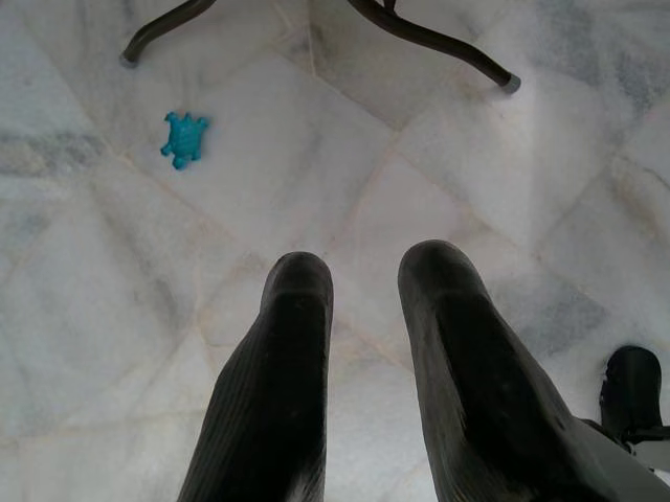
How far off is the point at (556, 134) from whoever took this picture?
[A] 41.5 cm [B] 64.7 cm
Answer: B
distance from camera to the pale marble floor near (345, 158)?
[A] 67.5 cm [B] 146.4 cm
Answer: A
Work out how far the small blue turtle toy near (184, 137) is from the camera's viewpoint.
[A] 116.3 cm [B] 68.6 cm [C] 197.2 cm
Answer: B
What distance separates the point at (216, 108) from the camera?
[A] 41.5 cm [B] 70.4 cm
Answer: B
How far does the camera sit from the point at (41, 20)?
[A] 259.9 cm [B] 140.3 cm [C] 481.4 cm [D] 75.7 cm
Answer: D
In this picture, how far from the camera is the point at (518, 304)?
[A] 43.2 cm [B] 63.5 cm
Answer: B
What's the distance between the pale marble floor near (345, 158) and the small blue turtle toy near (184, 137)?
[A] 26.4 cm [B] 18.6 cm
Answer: A
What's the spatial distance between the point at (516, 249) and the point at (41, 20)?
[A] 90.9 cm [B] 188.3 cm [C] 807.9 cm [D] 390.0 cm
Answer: A
